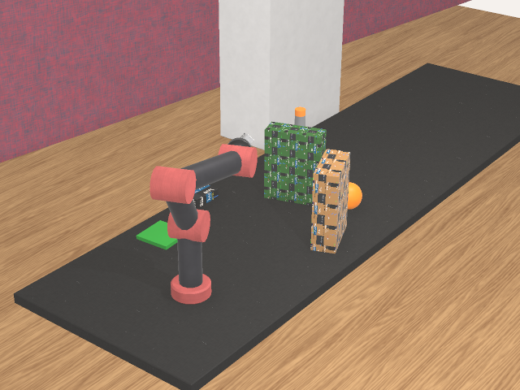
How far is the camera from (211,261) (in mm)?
2473

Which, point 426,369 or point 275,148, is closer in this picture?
point 275,148

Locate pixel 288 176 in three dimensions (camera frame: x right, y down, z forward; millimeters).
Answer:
(77, -50, 2716)

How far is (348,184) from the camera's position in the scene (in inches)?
105.89

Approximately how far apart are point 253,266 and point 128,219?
6.288 feet

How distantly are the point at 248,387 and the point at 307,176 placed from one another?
3.022ft

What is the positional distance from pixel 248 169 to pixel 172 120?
2.967 meters

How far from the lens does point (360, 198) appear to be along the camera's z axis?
8.822ft

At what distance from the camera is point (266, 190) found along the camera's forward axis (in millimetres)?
2759

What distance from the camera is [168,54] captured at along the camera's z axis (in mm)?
5300

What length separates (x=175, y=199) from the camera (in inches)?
81.95

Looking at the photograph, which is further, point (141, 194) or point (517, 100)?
point (141, 194)

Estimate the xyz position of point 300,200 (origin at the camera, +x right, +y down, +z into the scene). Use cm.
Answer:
(11.1, 1.5, 273.6)

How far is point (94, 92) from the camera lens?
5.035 m

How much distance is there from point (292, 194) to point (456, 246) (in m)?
1.556

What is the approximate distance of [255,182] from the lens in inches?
112.47
